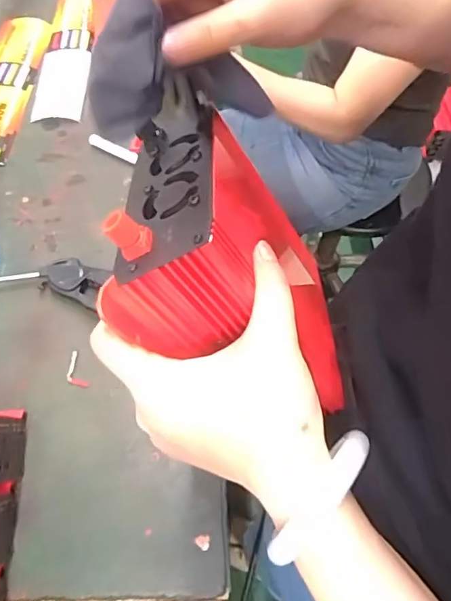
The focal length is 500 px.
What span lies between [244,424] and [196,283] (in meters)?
0.071

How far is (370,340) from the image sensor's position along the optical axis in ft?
1.008

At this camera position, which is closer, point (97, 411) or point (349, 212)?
point (97, 411)

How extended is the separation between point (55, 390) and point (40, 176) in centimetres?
31.4

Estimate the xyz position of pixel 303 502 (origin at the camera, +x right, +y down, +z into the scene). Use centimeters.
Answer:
(3.5, 9.1, 24.1)

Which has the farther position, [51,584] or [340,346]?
[51,584]

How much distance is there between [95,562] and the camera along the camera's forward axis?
1.598 feet

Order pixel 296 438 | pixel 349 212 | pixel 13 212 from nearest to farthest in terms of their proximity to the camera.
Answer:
1. pixel 296 438
2. pixel 13 212
3. pixel 349 212

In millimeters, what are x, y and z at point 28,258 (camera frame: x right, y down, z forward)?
(-254, -55, 635)

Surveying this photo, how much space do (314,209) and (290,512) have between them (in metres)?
0.741

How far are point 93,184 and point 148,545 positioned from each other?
456 millimetres

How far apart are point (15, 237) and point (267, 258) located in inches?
19.16

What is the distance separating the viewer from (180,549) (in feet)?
1.648

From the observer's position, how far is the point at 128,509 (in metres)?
0.508

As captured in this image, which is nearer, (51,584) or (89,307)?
(51,584)

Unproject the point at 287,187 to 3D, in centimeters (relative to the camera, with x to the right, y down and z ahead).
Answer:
(11.5, -21.4, 93.6)

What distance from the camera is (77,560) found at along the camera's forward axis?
0.484m

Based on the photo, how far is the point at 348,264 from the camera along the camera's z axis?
1358 mm

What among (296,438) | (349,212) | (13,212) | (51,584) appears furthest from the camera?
(349,212)

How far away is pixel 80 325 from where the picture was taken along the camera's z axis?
23.28 inches

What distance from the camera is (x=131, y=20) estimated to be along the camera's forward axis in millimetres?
215

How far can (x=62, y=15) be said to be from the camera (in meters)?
0.838

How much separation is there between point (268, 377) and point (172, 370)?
0.047m
